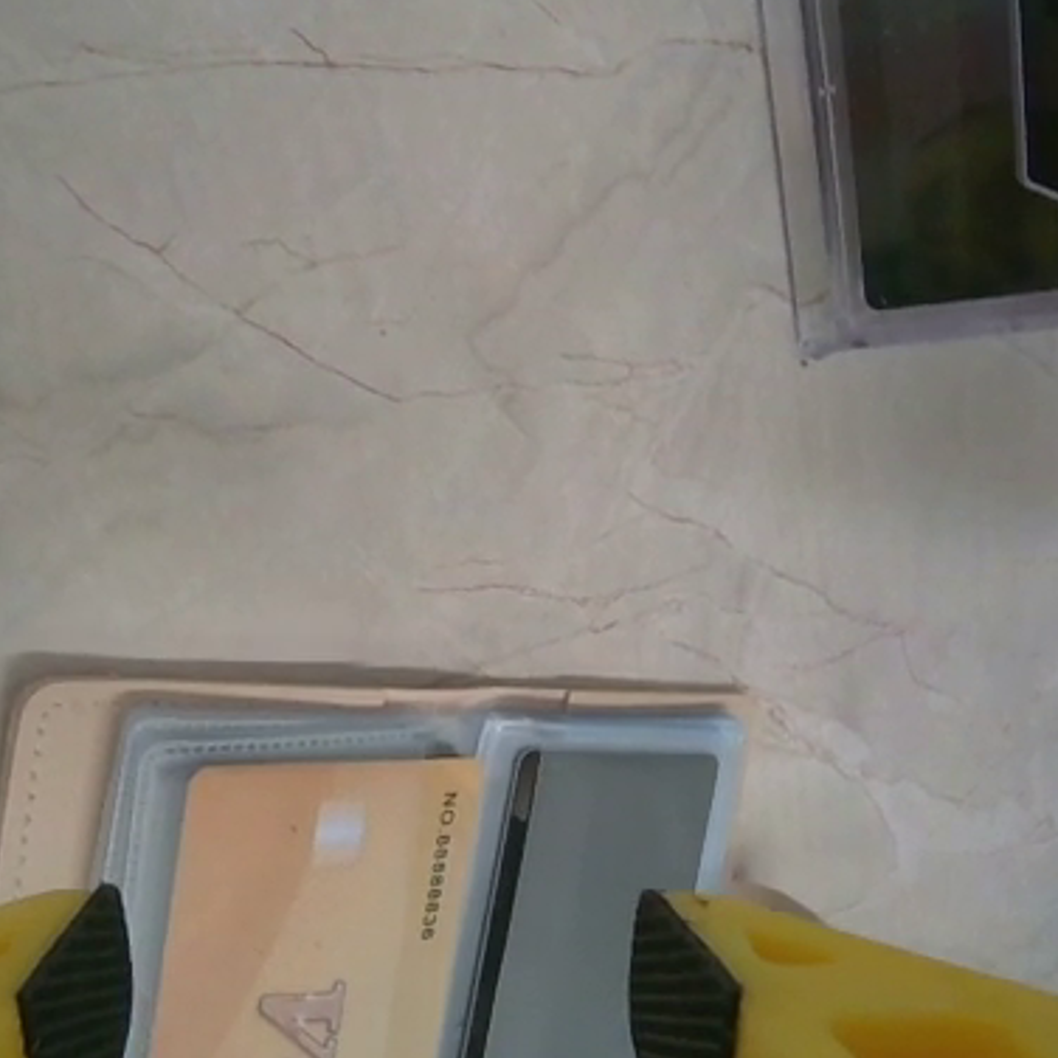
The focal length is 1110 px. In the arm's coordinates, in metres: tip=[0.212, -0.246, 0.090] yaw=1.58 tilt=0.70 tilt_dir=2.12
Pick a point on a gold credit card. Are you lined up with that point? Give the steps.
Gold credit card: at (322, 873)
Where the gripper would land if it went straight down: (61, 739)
Gap right in the picture ≈ 0.036 m
Gap up in the picture ≈ -0.024 m
Picture right, in the arm's axes = (cos(yaw), sin(yaw)) = (cos(1.58), sin(1.58)) = (-0.009, 1.000)
Picture up, in the arm's axes = (-sin(yaw), cos(yaw)) = (-1.000, -0.009)
Move = gap right × picture right + gap up × picture up = 0.036 × (-0.009, 1.000) + (-0.024) × (-1.000, -0.009) = (0.024, 0.036) m
New position = tip + move = (0.212, -0.246) + (0.024, 0.036) = (0.236, -0.210) m
Distance to move = √(0.024² + 0.036²) = 0.043 m
Lined up (within 0.02 m)? 0.043 ≥ 0.02, so no
